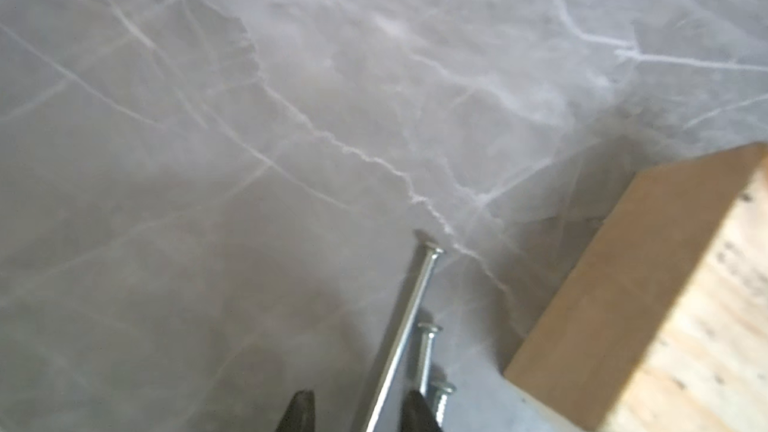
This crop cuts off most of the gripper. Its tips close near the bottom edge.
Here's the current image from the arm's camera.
[request] Operator here: in the gripper camera, should I jog up or down to aim at the wooden block? Answer in a sentence.
[reply] Nudge it up.
[request] Left or right: which way must the jaws travel to line up with the wooden block? Tell me briefly.
[reply] Confirmed: right.
